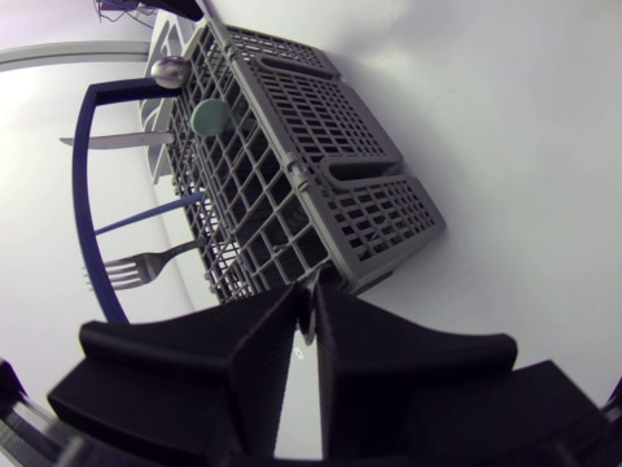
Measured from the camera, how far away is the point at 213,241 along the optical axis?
0.708ft

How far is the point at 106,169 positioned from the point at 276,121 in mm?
861

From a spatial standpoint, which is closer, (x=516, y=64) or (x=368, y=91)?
(x=516, y=64)

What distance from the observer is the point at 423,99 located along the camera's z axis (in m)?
0.193

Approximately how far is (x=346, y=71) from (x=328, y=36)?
1.86 inches

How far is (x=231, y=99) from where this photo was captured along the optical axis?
0.548 ft

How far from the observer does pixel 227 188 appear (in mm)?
183

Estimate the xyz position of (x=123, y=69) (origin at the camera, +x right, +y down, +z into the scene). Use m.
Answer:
(-0.811, -0.679, 0.922)

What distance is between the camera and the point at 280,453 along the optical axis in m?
0.552

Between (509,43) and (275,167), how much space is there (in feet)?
0.586

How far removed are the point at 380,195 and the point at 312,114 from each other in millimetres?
67

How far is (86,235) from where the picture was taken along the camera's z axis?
123 millimetres

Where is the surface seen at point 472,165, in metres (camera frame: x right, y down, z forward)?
(0.113, -0.046, 0.179)

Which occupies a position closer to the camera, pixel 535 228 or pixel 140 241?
pixel 535 228

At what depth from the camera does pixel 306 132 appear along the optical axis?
0.163m

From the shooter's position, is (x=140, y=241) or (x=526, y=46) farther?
(x=140, y=241)

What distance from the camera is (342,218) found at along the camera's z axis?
140 mm
